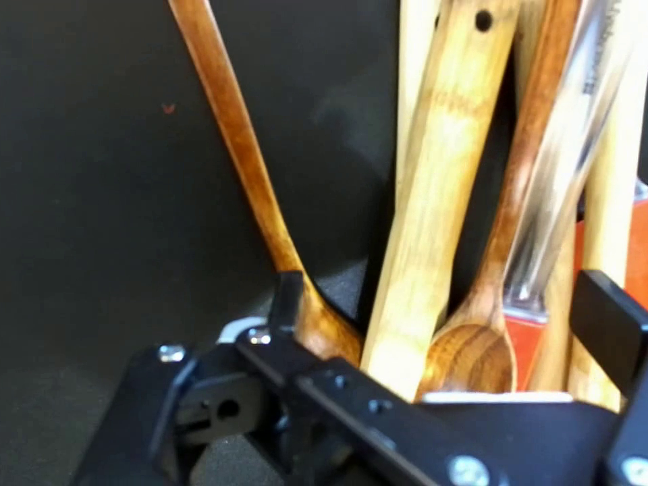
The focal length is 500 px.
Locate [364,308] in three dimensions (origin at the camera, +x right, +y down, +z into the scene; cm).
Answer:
(1.7, 2.7, 20.1)

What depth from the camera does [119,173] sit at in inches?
6.81

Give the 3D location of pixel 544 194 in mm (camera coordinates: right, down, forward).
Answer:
(77, -17, 170)

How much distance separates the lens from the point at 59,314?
7.07 inches

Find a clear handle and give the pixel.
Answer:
(559, 176)

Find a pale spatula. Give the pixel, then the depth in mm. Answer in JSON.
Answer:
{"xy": [434, 203], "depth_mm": 174}

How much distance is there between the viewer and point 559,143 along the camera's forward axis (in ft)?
0.53

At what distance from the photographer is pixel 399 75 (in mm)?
182

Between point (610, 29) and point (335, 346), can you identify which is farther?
point (335, 346)

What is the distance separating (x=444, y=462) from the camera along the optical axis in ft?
0.23

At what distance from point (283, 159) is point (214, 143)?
0.082ft

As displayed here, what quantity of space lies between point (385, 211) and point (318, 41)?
2.63 inches

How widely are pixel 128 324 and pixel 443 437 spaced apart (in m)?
0.14

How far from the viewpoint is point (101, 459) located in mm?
82

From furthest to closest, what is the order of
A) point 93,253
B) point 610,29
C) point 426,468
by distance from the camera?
point 93,253 → point 610,29 → point 426,468

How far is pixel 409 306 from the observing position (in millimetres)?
180

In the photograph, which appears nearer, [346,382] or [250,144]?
[346,382]

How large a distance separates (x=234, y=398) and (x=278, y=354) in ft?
0.05

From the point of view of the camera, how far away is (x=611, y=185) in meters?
0.18

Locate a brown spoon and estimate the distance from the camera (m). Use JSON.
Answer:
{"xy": [471, 361], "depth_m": 0.185}
